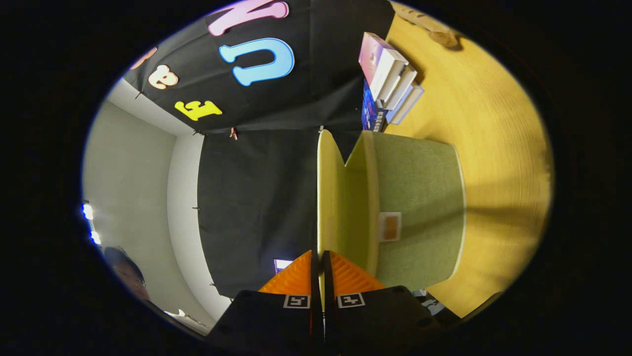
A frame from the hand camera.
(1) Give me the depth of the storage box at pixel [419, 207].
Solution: Depth: 178 mm.
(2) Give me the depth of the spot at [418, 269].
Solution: Depth: 160 mm.
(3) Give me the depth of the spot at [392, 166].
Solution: Depth: 189 mm.
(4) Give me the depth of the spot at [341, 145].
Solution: Depth: 1072 mm.
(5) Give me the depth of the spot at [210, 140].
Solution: Depth: 1245 mm.
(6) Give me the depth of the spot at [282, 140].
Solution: Depth: 1150 mm.
